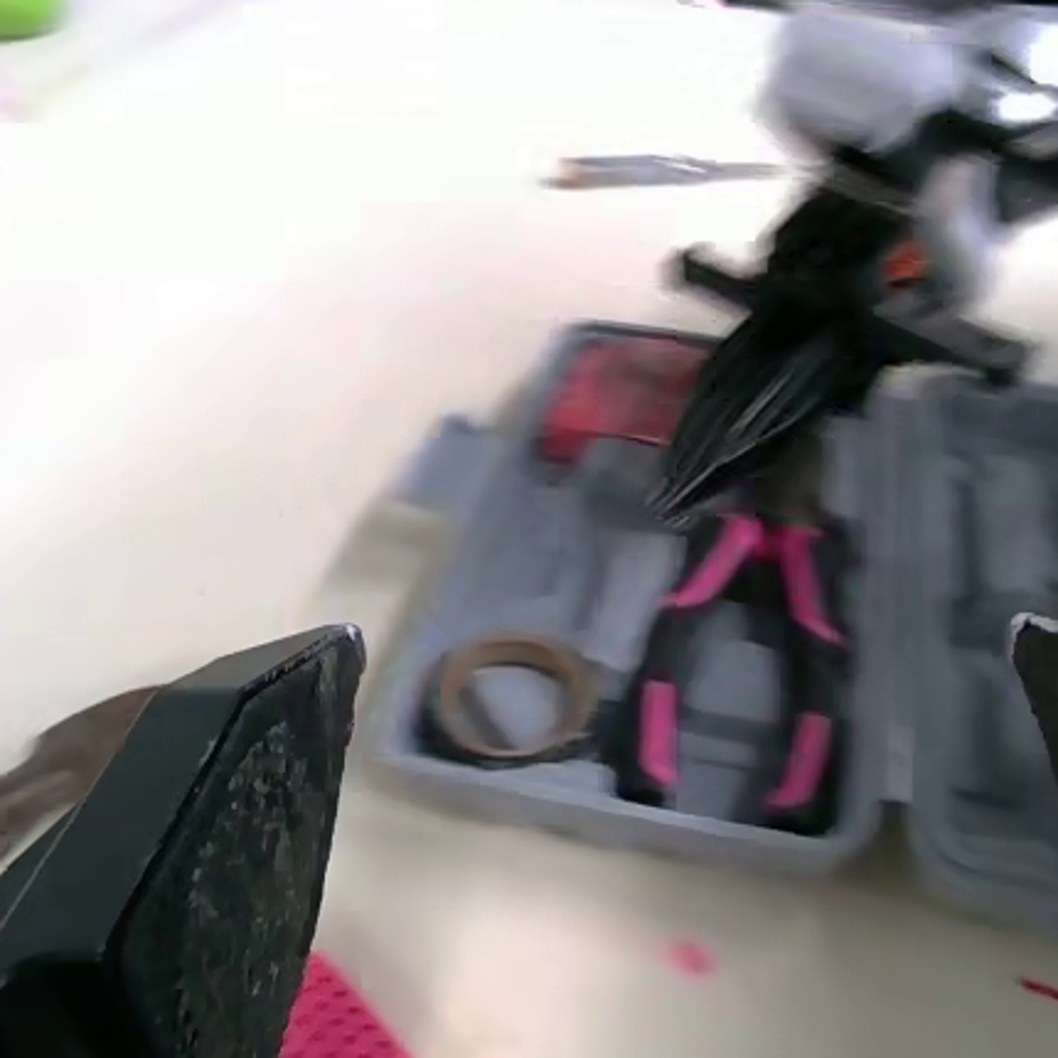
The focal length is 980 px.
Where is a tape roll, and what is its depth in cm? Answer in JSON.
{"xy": [453, 739], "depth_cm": 24.1}
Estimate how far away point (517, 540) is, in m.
0.299
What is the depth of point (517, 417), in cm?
32.3
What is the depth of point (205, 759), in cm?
6.7
